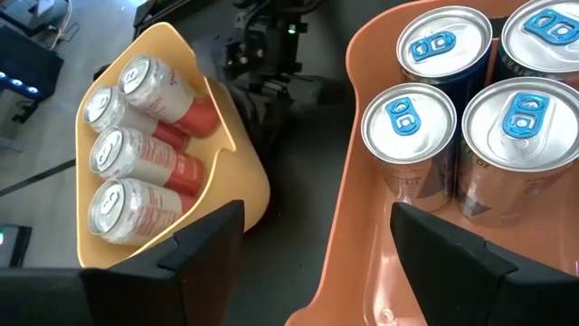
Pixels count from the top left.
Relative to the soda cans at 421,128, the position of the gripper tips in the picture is lower.
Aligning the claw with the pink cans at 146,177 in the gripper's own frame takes 17.4 cm left and 6.8 cm down.
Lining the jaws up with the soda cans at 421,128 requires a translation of 6.1 cm right and 1.9 cm up.
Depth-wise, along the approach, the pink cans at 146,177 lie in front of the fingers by 20.5 cm.
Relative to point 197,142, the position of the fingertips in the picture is lower.
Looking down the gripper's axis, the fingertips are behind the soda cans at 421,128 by 6.4 cm.
